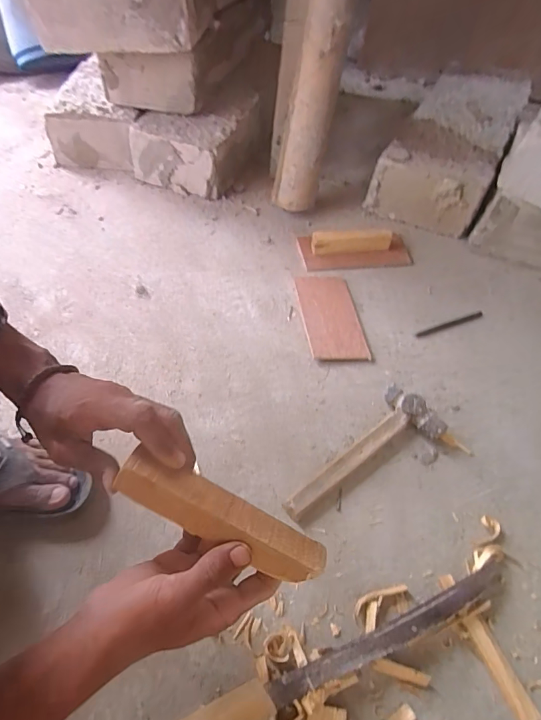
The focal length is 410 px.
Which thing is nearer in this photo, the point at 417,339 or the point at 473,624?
the point at 473,624

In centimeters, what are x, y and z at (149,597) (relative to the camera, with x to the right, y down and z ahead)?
(-7.6, 15.0, 23.4)

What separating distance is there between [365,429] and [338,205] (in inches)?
22.31

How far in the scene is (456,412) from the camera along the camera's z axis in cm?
64.5

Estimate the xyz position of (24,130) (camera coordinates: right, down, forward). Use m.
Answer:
(-0.630, -0.571, 1.083)

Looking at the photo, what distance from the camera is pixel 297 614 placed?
42.5cm

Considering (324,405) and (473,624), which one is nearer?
(473,624)

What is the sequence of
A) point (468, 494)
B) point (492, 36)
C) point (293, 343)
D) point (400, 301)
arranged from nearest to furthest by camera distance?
point (468, 494), point (293, 343), point (400, 301), point (492, 36)

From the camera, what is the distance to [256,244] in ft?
2.824

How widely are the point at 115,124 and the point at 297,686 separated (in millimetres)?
1046

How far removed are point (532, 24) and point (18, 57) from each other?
147.7 centimetres

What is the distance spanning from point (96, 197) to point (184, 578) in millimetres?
891

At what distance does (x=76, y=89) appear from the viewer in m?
0.992

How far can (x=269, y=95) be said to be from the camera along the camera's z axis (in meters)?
1.057

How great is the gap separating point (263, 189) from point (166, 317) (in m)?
0.449

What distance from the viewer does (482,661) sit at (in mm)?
416

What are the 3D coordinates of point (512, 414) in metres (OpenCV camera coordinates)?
(0.351, 0.089, 0.656)

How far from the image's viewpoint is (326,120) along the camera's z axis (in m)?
0.856

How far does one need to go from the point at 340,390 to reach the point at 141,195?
63.3 cm

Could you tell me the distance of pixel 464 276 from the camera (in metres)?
0.845

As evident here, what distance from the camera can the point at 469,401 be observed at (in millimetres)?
661

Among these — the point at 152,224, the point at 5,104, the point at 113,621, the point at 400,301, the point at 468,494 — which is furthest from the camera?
the point at 5,104

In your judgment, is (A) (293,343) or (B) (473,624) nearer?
(B) (473,624)
